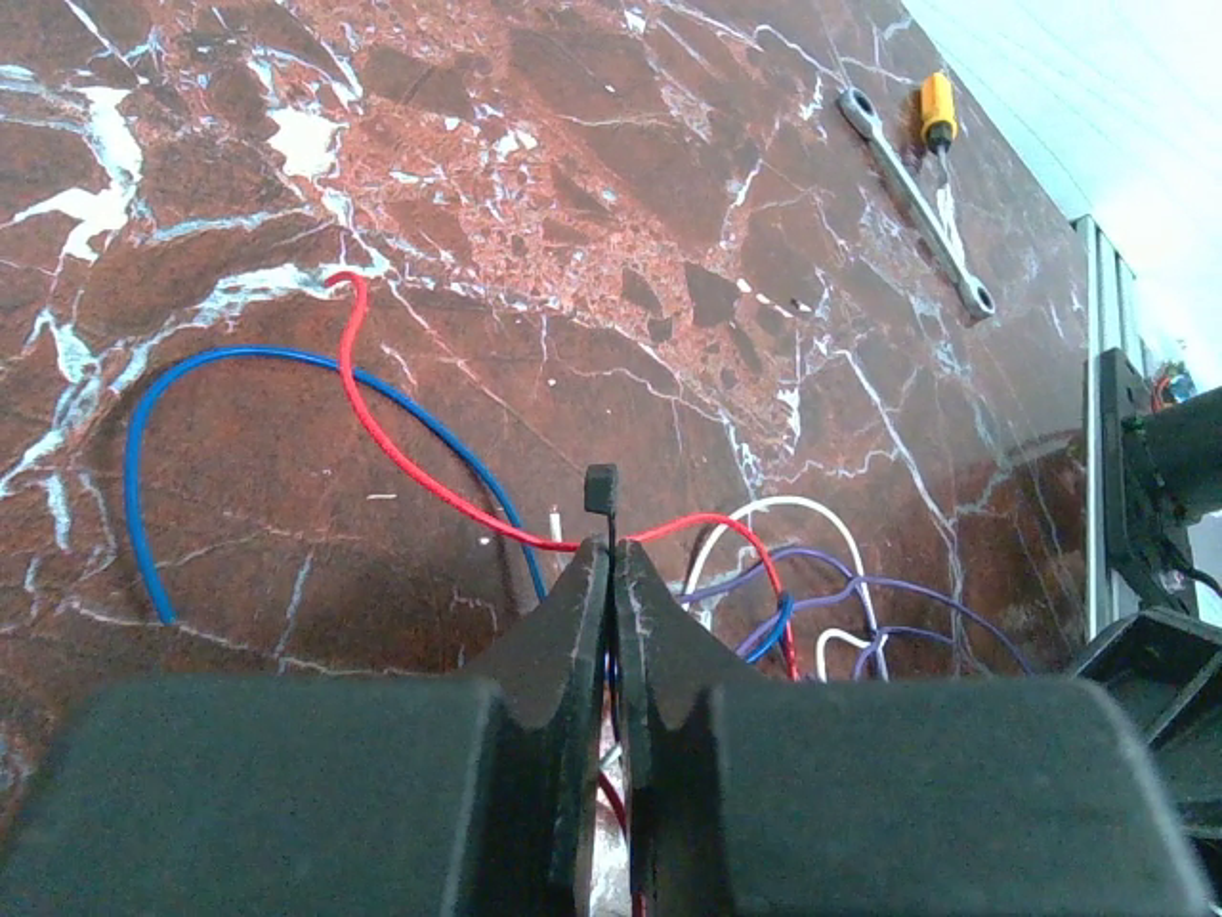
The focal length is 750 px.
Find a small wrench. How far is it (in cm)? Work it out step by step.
Position in the image: (854, 104)
Edge pixels: (846, 90), (986, 317)
Size in pixels = √((986 - 846)² + (317 - 90)²) = 267 px
Actual size ≈ 13.6 cm
Distance = focal length × actual size / size in pixels = 750 × 13.6 / 267 = 38.2 cm
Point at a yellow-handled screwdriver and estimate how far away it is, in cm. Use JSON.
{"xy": [940, 125], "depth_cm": 42.7}
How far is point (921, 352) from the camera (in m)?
0.325
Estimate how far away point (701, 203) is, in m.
0.264
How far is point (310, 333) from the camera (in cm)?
15.3
